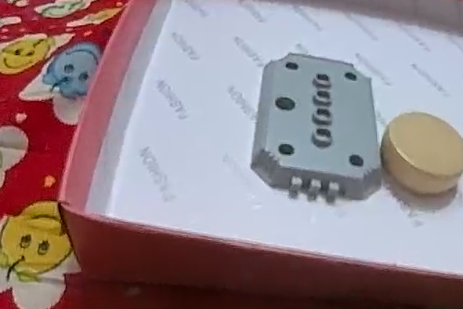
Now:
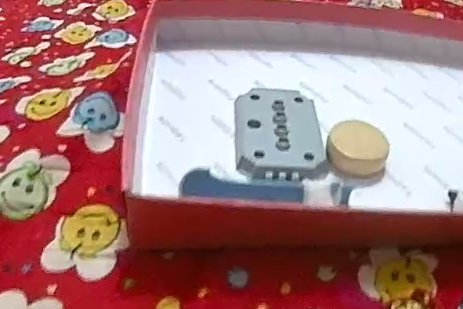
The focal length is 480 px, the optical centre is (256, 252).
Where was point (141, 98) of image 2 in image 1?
[131, 58]
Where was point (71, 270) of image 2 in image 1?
[5, 296]
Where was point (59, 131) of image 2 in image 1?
[23, 93]
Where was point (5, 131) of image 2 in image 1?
out of view
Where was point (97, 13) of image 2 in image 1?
out of view
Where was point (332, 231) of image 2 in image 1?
[376, 294]
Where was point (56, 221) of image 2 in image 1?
out of view
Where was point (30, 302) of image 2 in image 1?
out of view
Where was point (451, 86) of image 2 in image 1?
out of view
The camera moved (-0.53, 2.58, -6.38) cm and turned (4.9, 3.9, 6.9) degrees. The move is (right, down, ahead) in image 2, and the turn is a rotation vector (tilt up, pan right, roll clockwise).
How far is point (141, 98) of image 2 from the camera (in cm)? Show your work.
Match in image 1: (131, 58)
Lens distortion: too large to triangulate
Depth by eye ≈ 22.4 cm
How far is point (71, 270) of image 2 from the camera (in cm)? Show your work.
Match in image 1: (5, 296)
Lens distortion: too large to triangulate
Depth by eye ≈ 18.5 cm
